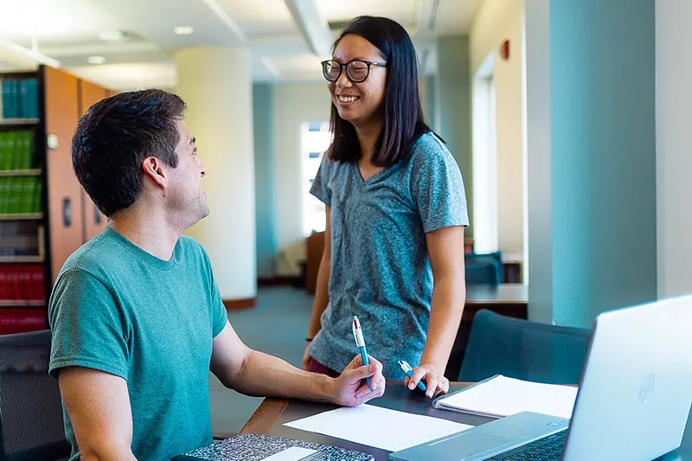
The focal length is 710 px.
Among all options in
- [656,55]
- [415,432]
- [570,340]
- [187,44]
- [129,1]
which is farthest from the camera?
[187,44]

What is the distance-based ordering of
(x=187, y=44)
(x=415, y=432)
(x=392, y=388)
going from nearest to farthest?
(x=415, y=432) → (x=392, y=388) → (x=187, y=44)

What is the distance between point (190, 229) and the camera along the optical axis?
7.90 meters

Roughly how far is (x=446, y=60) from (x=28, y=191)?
4.55 m

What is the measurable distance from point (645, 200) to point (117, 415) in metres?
1.69

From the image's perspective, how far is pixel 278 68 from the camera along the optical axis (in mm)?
10078

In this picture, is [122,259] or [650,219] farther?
[650,219]

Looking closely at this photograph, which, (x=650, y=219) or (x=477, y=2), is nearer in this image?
(x=650, y=219)

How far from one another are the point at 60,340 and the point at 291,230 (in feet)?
32.5

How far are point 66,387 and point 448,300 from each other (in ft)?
2.62

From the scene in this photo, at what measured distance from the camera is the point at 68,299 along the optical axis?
1.07 metres

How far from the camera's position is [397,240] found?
1575 millimetres

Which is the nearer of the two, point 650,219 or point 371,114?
point 371,114

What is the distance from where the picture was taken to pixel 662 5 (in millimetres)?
2002

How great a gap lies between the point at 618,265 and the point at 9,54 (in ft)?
23.4

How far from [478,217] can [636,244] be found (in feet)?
17.3

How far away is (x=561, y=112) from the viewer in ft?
7.16

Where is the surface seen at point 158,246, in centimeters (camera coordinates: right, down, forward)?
(-33, 3, 125)

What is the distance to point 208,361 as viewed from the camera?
135 cm

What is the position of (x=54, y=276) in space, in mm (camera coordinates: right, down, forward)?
(-2163, 341, 5258)

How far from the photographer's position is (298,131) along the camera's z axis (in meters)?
10.9

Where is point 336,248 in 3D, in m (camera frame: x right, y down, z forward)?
(-0.02, 0.04, 1.71)

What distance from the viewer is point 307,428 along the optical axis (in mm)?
1197
